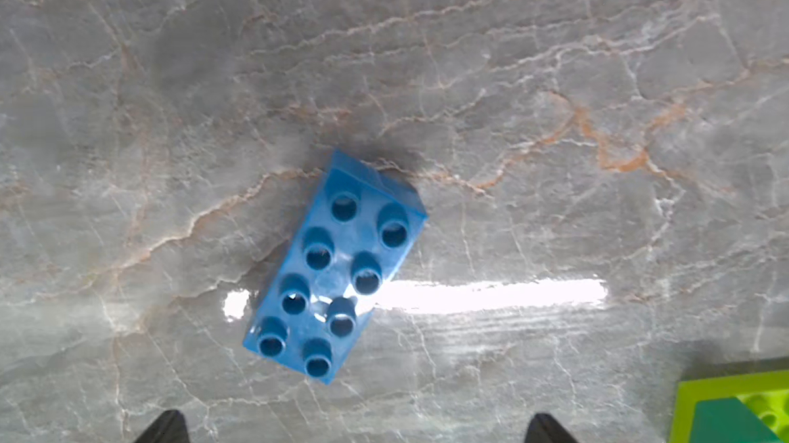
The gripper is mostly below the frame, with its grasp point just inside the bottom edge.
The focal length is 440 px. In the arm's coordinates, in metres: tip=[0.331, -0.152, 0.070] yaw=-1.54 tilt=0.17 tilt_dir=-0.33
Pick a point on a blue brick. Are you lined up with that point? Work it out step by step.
Blue brick: pixel (335, 267)
Where the gripper would land: (342, 329)
Error right in the image ≈ -0.001 m
Error up in the image ≈ 0.018 m
Image right, in the arm's axes = (cos(yaw), sin(yaw)) = (cos(-1.54), sin(-1.54)) = (0.031, -1.000)
Image up, in the arm's axes = (-sin(yaw), cos(yaw)) = (1.000, 0.031)
Move = error right * image right + error up * image up = -0.001 * (0.031, -1.000) + 0.018 * (1.000, 0.031) = (0.018, 0.002) m
Target = tip + move = (0.331, -0.152) + (0.018, 0.002) = (0.349, -0.150) m
Distance to move = sqrt(0.018^2 + 0.002^2) = 0.018 m
Lined up (within 0.02 m)? 0.018 < 0.02, so yes
